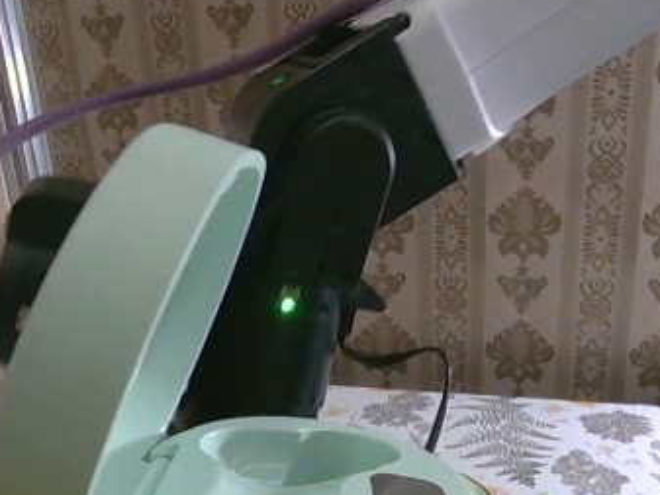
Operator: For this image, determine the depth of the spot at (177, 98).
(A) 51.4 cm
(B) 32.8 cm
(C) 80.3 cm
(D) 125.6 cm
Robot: (C) 80.3 cm
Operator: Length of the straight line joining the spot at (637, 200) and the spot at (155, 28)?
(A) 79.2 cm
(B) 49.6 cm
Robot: (B) 49.6 cm
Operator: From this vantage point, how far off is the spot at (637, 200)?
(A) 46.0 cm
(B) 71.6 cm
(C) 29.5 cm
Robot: (B) 71.6 cm
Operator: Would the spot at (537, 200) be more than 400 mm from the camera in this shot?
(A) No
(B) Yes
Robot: (B) Yes
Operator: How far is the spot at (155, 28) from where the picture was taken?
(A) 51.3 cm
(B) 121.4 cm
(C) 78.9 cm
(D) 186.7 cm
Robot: (C) 78.9 cm
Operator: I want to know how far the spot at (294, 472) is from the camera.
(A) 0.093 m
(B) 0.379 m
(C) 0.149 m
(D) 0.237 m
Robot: (A) 0.093 m
